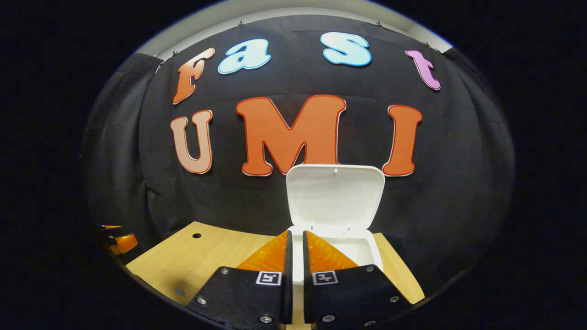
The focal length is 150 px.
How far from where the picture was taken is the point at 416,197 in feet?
1.55

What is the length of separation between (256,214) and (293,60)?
0.69 meters

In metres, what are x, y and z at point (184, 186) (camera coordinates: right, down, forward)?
(-0.577, 0.101, 0.609)

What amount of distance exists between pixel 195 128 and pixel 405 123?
0.78 m

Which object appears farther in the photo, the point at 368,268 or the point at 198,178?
the point at 198,178

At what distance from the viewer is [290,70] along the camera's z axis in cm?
36.7

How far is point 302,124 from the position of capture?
42.2cm

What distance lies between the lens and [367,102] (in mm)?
375

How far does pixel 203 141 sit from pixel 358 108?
0.57 metres

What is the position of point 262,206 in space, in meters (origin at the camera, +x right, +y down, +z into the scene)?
(-0.130, 0.168, 0.570)

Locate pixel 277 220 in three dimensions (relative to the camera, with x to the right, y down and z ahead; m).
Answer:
(-0.072, 0.247, 0.593)

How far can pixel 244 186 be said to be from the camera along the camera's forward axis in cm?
54.2

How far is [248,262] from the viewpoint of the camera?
80 mm

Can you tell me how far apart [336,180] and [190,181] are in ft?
2.19

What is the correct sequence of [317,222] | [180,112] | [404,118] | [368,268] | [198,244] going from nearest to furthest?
[368,268], [317,222], [404,118], [180,112], [198,244]

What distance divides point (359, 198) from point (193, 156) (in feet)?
2.08

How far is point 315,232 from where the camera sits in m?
0.32

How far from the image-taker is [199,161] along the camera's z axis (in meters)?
0.53

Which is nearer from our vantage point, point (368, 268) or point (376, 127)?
point (368, 268)

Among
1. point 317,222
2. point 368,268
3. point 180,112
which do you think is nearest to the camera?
point 368,268

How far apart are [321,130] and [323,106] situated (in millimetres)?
86

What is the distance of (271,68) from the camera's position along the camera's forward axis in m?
0.37
